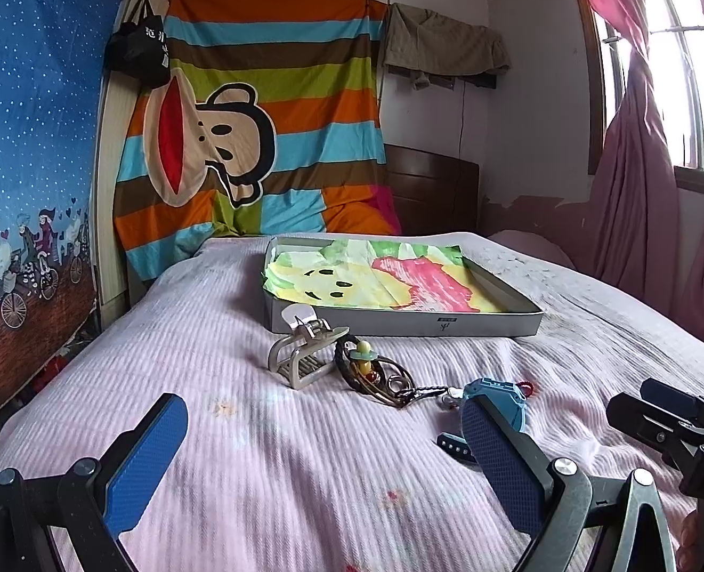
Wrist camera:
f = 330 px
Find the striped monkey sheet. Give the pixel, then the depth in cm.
(251,135), 144.0 centimeters
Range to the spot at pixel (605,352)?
32.0 centimeters.
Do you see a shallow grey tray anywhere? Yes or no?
Yes.
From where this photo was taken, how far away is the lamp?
Not in the image.
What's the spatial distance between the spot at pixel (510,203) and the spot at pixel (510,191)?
7.4 centimeters.
